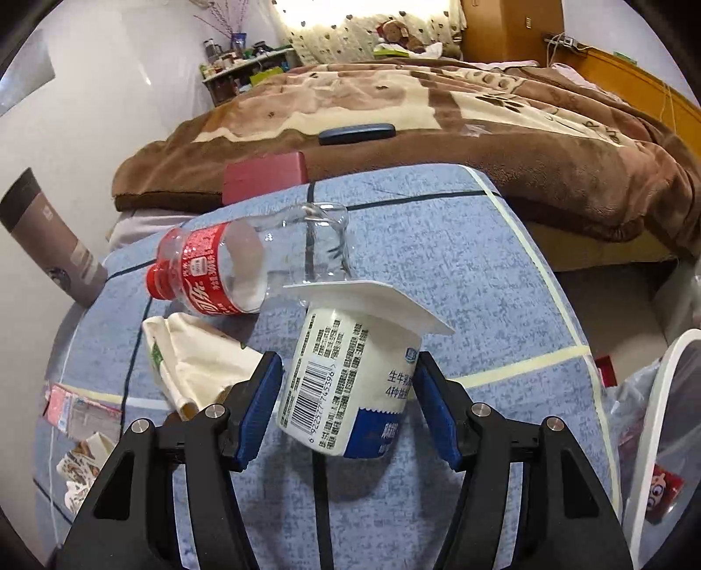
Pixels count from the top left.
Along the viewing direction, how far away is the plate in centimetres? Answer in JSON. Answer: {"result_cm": null}
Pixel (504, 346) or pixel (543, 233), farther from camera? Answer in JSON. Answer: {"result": "pixel (543, 233)"}
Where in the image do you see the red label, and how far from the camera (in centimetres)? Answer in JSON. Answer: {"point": [206, 272], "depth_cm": 13.5}
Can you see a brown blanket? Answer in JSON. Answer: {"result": true}
